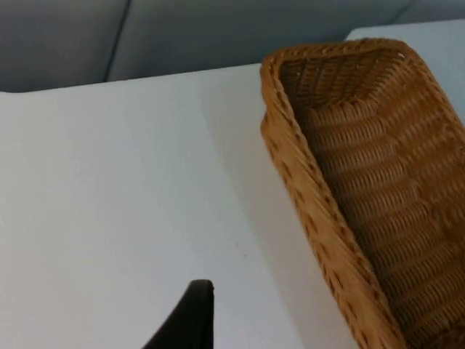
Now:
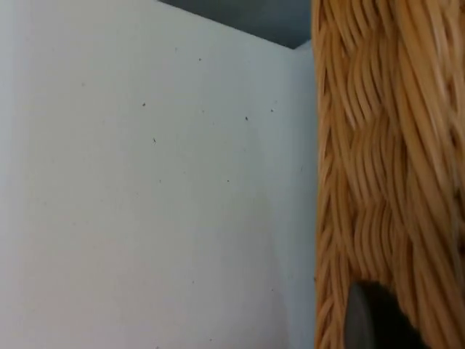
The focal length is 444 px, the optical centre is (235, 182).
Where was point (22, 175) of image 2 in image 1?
[224, 160]
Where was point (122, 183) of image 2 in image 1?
[263, 152]
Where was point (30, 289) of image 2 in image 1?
[244, 203]
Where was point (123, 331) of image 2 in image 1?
[287, 215]
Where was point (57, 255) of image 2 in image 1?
[249, 189]
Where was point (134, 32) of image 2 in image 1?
[242, 77]
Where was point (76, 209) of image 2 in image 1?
[249, 168]
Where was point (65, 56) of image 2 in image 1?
[219, 103]
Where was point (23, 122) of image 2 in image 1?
[216, 138]
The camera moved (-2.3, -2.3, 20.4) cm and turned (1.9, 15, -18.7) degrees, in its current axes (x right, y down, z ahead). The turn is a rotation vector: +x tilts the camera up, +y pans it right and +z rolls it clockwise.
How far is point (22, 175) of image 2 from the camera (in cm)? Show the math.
In image 1: (224, 160)
Lens distortion: small
With the camera's turn undone = (224, 160) rotated by (-1.9, -15, 18.7) degrees = (112, 152)
Shift in x = 112 − 22 = 90 px
Pixels from centre = 112 − 235 = -123 px
Depth = (focal length × move right − pixels from centre × move ahead) / shift = (444 × (-2.3) − (-123) × 20.4) / 90 = (-1021.2 − (-2509.2)) / 90 = 1488 / 90 = 16.5 cm
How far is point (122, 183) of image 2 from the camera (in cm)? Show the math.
In image 1: (263, 152)
Lens distortion: small
With the camera's turn undone = (263, 152) rotated by (-1.9, -15, 18.7) degrees = (154, 158)
Shift in x = 154 − 122 = 32 px
Pixels from centre = 154 − 235 = -81 px
Depth = (focal length × move right − pixels from centre × move ahead) / shift = (444 × (-2.3) − (-81) × 20.4) / 32 = (-1021.2 − (-1652.4)) / 32 = 631.2 / 32 = 19.7 cm
